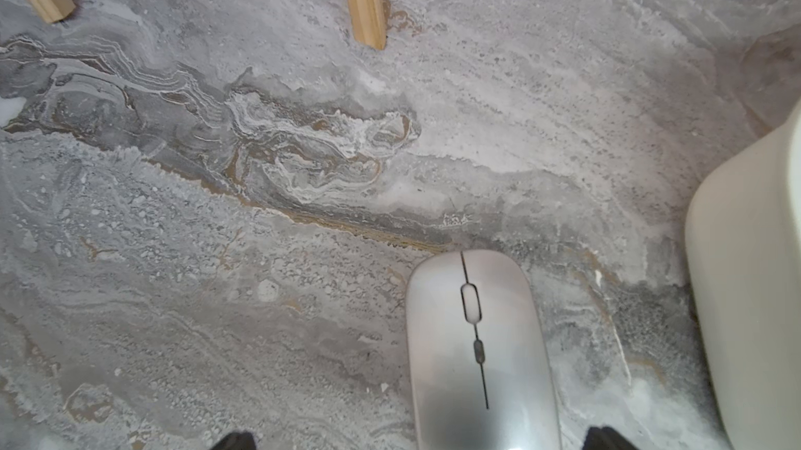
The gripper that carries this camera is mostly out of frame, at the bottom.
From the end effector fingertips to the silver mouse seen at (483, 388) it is 44 millimeters.
